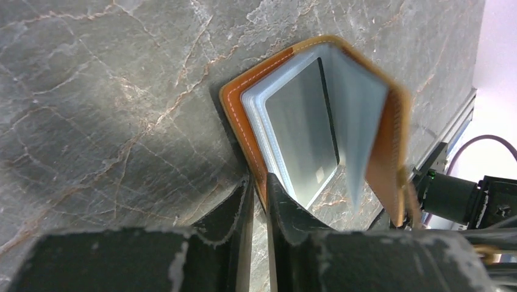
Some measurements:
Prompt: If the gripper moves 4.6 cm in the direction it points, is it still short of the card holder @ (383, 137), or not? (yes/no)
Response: no

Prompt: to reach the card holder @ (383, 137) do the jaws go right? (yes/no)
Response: yes

